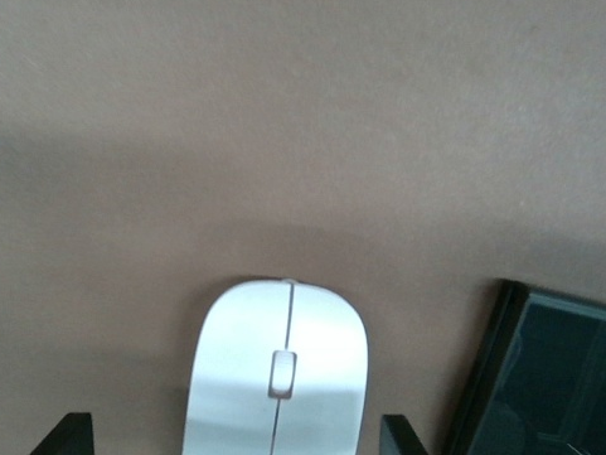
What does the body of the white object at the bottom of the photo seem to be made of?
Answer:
Plastic
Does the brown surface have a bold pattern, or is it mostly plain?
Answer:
Mostly plain
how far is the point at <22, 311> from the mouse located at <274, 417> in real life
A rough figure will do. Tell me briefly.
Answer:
approx 9 cm
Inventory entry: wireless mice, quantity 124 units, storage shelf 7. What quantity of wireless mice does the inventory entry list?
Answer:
The entry lists 124 units of wireless mice.
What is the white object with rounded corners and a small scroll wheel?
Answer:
A computer mouse
